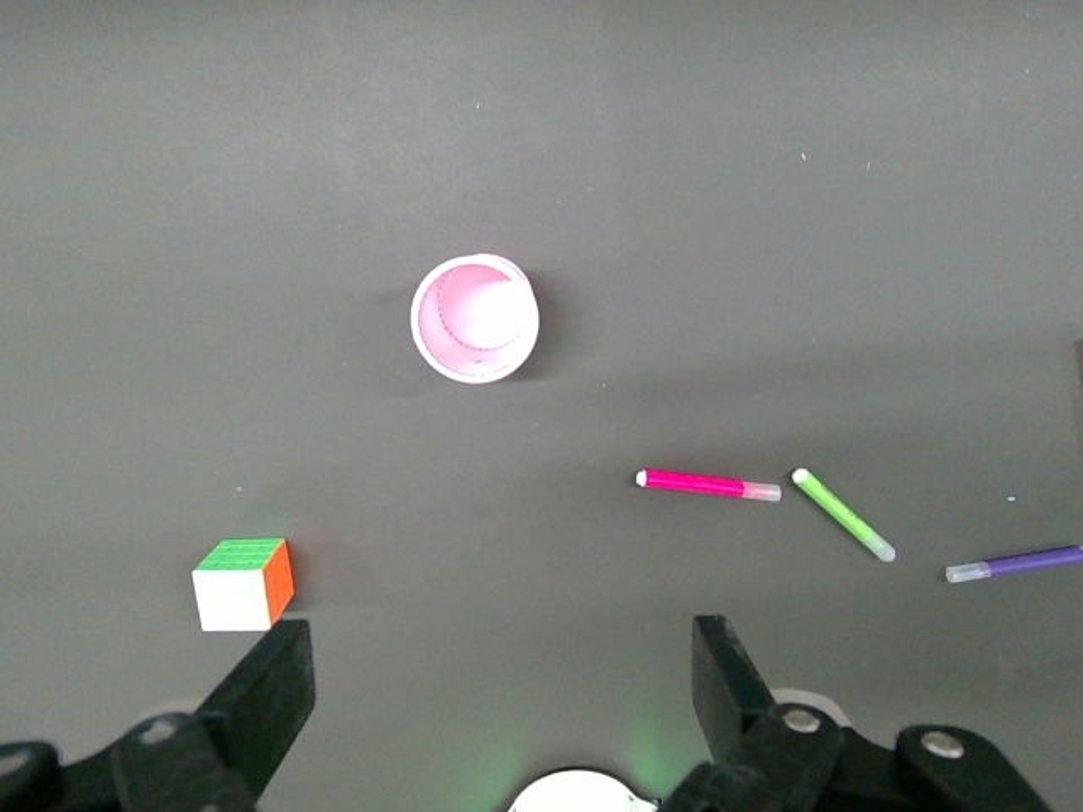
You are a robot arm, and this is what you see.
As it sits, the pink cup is 93 mm tall.
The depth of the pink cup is 558 mm.
